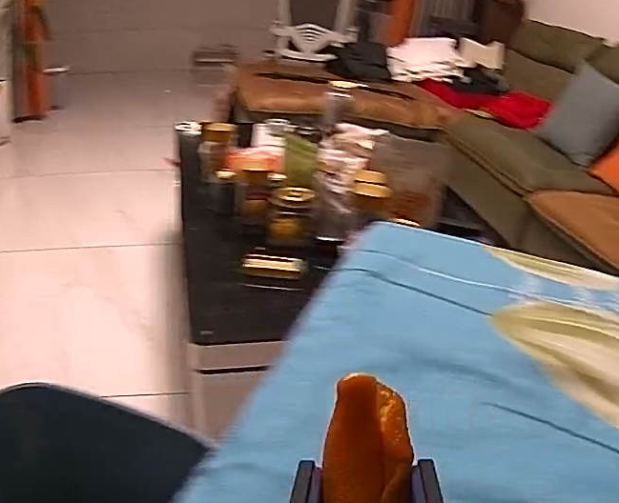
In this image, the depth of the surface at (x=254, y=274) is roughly 103 cm.
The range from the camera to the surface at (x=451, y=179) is 232 cm.
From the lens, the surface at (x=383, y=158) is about 117 cm away.
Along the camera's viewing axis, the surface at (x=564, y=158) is 206 cm out.
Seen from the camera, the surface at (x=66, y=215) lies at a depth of 212 cm.
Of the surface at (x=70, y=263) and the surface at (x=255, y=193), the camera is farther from the surface at (x=70, y=263).
